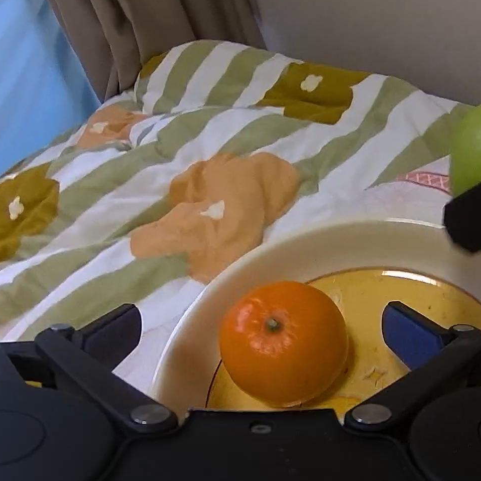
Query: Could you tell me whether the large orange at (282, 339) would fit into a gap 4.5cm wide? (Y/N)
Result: N
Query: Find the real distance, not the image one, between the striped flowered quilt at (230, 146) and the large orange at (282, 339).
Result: 54.3cm
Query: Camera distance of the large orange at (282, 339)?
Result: 15.3cm
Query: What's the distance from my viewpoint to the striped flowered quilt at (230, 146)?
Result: 66.0cm
